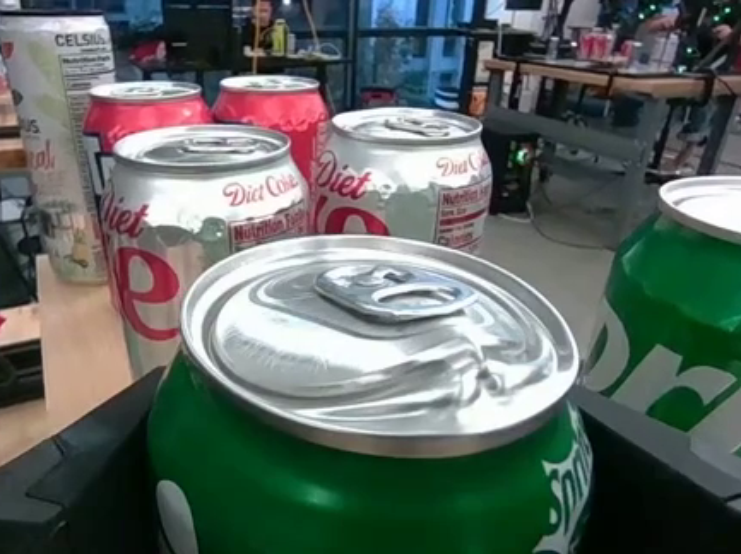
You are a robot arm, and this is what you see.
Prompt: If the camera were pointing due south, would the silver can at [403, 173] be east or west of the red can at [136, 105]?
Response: west

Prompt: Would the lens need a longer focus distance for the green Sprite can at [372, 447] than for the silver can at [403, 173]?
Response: no

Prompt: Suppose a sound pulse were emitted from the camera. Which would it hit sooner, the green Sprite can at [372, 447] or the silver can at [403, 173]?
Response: the green Sprite can

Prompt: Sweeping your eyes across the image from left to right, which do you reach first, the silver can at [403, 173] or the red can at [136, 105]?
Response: the red can

